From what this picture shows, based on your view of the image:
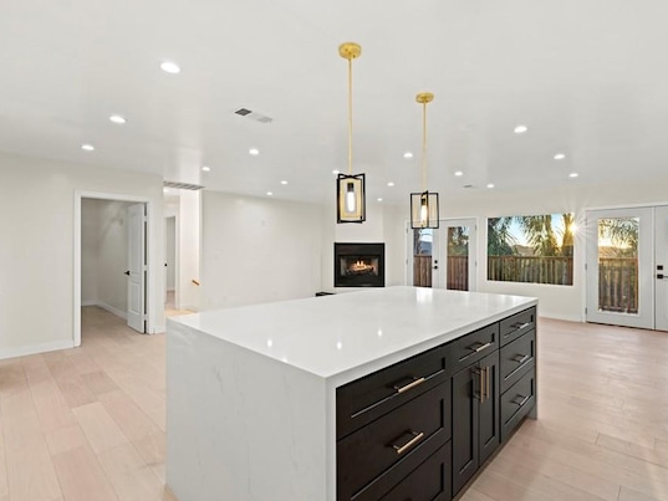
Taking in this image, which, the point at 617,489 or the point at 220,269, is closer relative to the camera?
the point at 617,489

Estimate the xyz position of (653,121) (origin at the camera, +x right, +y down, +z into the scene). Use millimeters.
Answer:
(2866, -1159, 3070)

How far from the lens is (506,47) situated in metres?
2.01

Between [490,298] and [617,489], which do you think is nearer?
[617,489]

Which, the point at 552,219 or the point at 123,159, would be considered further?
the point at 552,219

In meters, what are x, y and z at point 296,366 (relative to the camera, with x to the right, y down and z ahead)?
(-0.12, 0.37, 1.16)

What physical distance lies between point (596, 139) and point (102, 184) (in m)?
6.10

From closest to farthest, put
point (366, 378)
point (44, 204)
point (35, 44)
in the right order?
1. point (366, 378)
2. point (35, 44)
3. point (44, 204)

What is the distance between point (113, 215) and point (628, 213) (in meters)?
9.67

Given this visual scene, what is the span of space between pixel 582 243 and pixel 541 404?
4.44 meters

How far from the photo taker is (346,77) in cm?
242

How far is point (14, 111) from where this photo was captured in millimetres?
3113

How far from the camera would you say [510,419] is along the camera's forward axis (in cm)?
227

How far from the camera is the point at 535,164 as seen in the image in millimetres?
4664

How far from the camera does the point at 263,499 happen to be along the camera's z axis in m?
1.29

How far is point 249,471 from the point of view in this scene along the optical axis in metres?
1.35

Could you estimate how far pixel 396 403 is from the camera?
1350 mm

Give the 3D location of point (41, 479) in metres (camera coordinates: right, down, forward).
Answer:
(-1.65, 1.30, 2.11)

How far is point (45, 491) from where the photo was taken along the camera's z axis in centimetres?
200

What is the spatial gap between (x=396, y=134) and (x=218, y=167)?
104 inches

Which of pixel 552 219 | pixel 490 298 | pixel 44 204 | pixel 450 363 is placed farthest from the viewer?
pixel 552 219

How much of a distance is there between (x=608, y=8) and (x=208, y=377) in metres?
2.53

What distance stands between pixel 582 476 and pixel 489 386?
76cm
